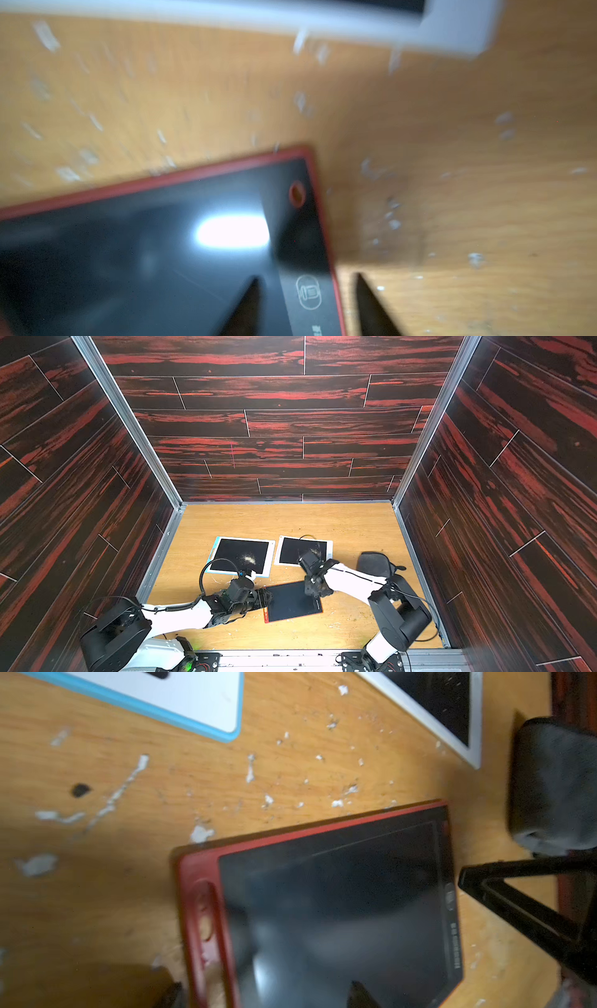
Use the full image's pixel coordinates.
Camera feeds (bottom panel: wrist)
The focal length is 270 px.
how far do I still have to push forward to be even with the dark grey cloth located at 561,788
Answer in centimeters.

23.5 centimeters

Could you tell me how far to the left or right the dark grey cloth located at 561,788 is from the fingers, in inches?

13.6 inches to the right

